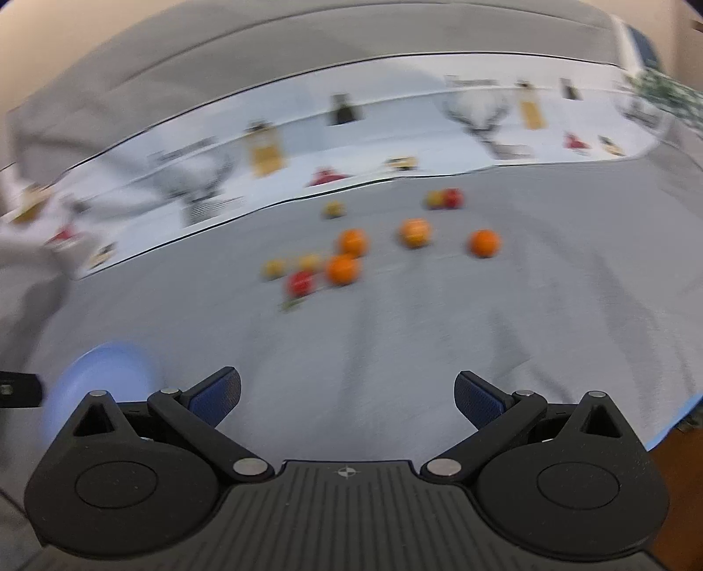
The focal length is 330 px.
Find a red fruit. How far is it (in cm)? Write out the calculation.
Pixel: (301, 282)
Endpoints: (286, 285), (314, 283)
Size in the image = sqrt((314 - 286)**2 + (285 - 283)**2) = 28 px
Real size ~ 3.4 cm
Distance = focal length * real size / size in the image = 330 * 3.4 / 28 = 40.1 cm
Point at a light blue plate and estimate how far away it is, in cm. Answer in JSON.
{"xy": [115, 367], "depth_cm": 33.1}
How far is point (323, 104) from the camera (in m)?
0.552
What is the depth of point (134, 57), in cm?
40.8
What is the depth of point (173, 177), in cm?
55.4
